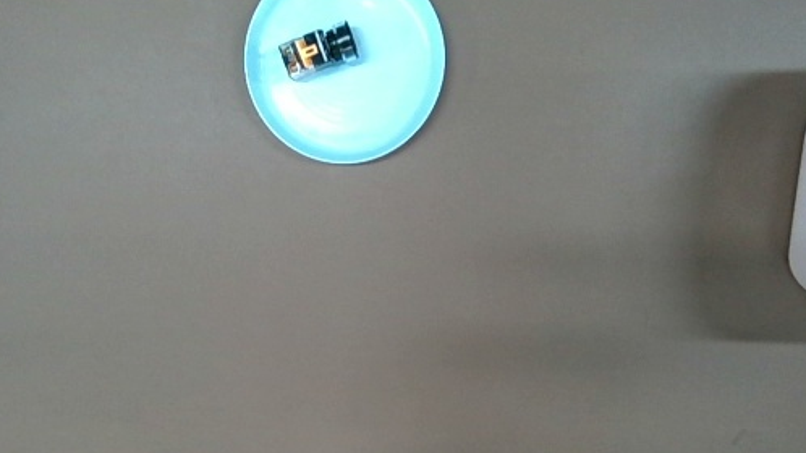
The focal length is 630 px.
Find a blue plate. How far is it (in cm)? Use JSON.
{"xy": [350, 115], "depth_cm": 59.8}
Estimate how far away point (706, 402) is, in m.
0.639
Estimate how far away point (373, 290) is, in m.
0.634
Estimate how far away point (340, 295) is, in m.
0.637
